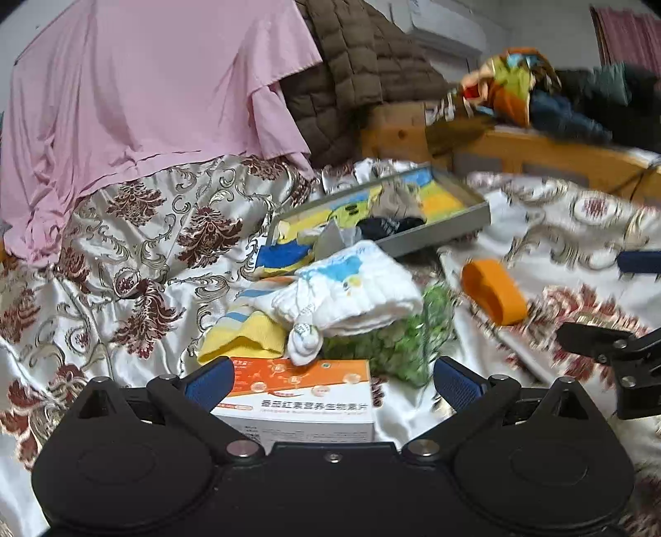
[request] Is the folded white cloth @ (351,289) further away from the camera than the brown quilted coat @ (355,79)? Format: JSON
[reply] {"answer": false}
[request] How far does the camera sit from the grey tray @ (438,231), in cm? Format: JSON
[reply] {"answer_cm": 40.6}
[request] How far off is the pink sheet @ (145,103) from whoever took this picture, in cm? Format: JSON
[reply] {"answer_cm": 77.7}
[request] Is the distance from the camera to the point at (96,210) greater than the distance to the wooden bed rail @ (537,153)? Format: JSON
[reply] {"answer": true}
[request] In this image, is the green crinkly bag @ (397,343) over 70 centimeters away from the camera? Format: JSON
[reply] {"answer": false}
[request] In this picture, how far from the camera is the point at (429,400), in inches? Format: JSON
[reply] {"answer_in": 10.0}
